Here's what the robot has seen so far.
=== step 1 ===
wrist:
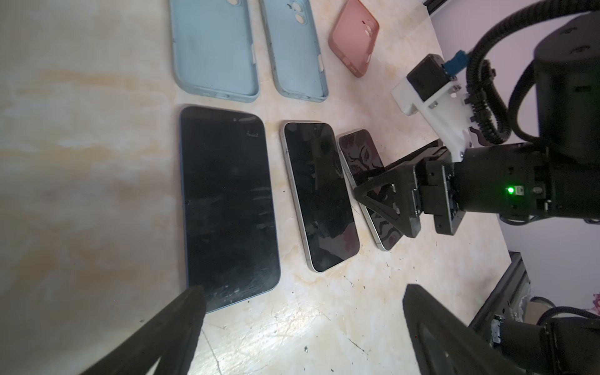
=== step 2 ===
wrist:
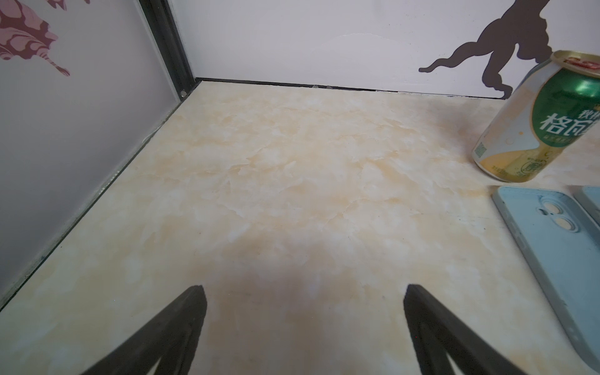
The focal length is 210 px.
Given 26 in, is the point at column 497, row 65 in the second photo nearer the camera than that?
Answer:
Yes
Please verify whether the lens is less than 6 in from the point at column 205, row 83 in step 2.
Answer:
No
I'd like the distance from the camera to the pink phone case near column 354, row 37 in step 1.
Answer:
Roughly 13.7 in from the viewpoint.
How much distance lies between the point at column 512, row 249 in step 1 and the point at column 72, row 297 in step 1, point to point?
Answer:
About 33.6 in apart.
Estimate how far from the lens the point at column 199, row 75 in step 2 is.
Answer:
Approximately 17.0 in.
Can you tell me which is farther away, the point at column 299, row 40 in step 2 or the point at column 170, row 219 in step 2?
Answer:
the point at column 299, row 40 in step 2
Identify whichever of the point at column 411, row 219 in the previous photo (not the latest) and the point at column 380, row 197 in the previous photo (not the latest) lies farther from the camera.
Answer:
The point at column 380, row 197 in the previous photo (not the latest) is the more distant one.
